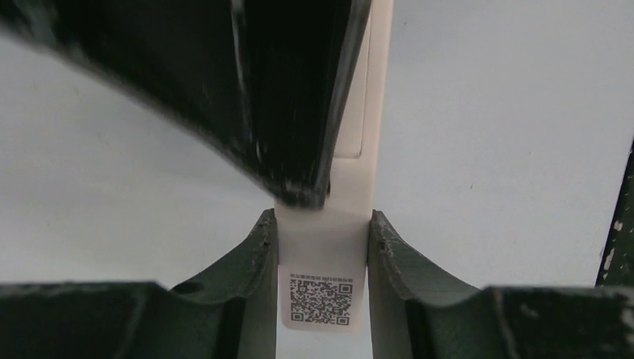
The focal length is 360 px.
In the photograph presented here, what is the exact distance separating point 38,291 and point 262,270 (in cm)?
5.6

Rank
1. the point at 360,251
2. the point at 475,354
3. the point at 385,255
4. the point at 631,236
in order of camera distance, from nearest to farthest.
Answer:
the point at 475,354, the point at 385,255, the point at 360,251, the point at 631,236

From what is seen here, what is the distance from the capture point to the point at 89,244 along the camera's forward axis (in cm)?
37.6

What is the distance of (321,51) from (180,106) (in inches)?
1.51

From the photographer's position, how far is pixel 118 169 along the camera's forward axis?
1.148 ft

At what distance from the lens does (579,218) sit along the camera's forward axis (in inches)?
9.55

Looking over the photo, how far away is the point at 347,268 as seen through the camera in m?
0.141

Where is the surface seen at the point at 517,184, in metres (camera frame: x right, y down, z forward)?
(0.142, 0.004, 0.251)

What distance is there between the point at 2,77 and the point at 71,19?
0.407 metres

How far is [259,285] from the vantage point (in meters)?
0.076

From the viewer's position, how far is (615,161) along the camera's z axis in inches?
9.09

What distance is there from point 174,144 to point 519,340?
33.4cm

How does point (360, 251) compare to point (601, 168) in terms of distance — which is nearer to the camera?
point (360, 251)

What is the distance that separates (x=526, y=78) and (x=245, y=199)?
235 mm

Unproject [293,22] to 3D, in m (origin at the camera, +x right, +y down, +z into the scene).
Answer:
(-0.005, -0.035, 0.081)

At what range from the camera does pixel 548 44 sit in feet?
0.759

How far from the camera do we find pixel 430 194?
27.0cm

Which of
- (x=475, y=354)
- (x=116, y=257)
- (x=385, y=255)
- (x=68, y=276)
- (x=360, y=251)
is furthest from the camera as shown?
(x=68, y=276)

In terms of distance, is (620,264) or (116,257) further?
(116,257)

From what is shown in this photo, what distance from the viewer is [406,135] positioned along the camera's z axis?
0.268m

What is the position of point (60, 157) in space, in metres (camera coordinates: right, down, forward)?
(-0.254, -0.022, 0.369)

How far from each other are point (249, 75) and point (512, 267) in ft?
0.828

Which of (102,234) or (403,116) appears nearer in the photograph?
(403,116)
